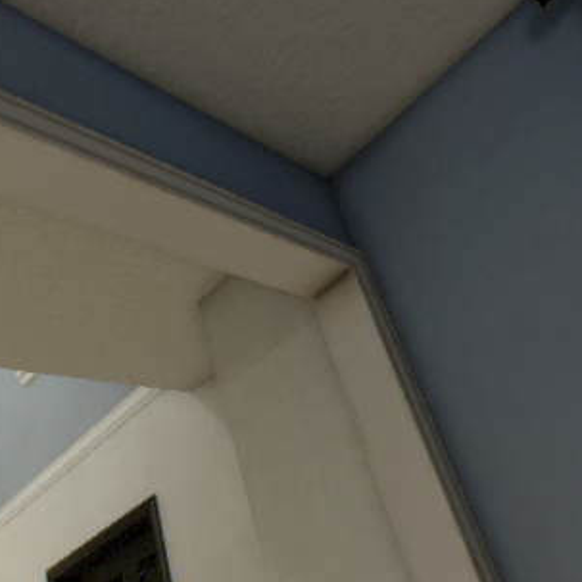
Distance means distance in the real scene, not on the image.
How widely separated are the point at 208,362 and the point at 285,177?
3.95 ft

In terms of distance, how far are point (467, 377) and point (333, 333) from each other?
392 millimetres

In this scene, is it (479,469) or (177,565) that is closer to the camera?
(479,469)

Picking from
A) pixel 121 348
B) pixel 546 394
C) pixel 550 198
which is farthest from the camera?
pixel 121 348

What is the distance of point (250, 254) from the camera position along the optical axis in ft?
5.03

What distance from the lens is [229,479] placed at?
262 cm

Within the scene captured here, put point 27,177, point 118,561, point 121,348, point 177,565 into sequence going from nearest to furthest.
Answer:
point 27,177
point 121,348
point 177,565
point 118,561

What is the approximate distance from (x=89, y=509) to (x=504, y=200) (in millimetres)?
2826

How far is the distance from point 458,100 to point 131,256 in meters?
1.11

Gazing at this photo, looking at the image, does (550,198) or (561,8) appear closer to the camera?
(550,198)

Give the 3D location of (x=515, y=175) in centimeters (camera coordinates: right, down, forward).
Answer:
(56, -28, 154)

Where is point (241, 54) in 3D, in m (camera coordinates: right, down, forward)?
(-0.12, -0.57, 1.56)

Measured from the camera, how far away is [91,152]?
3.92ft

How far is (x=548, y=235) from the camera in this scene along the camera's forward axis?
56.6 inches

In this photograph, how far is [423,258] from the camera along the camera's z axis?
167 cm

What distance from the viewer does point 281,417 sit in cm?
191

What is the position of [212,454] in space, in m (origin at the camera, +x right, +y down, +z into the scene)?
(-0.35, 0.74, 2.74)

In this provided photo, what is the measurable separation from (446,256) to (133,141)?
32.4 inches

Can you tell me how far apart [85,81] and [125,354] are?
53.7 inches

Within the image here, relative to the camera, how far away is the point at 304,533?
68.4 inches

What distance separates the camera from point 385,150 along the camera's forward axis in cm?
186

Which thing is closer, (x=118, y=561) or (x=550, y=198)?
(x=550, y=198)

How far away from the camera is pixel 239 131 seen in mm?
1745
